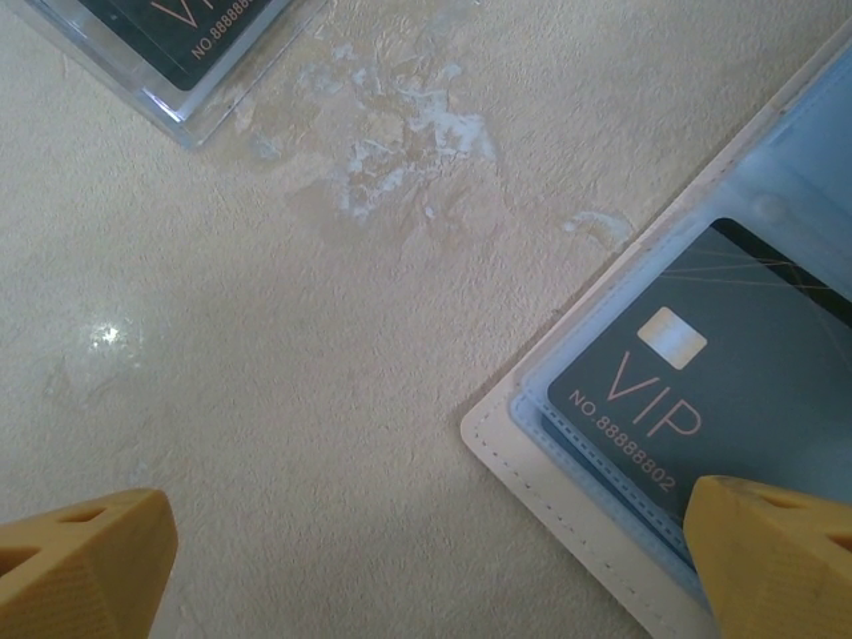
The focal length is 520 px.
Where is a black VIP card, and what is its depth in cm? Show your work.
Location: (720, 376)
Opposite edges: (645, 498), (843, 300)
Apparent span = sqrt((843 - 645)**2 + (498 - 300)**2) = 280 px
Physical span ~ 5.5 cm
Distance = focal length * physical span / apparent span = 520 * 5.5 / 280 = 10.2 cm
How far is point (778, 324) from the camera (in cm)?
10.2
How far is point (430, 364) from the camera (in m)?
0.120
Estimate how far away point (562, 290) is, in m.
0.118
